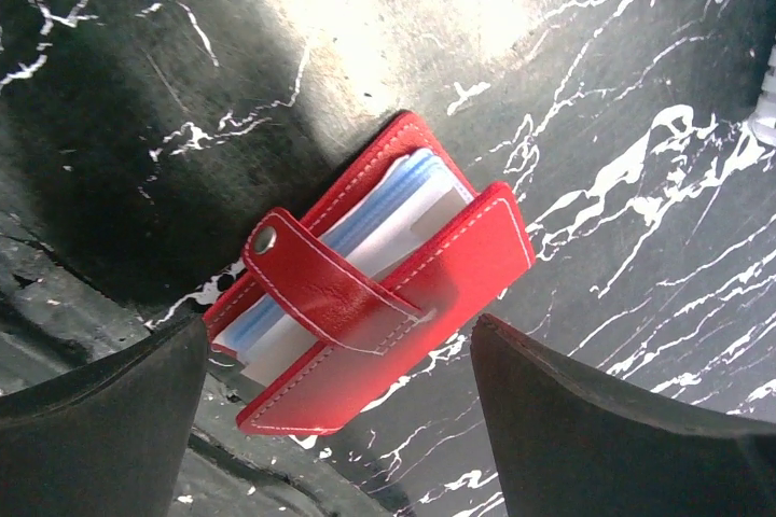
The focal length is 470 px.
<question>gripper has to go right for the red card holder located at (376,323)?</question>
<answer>Yes.</answer>
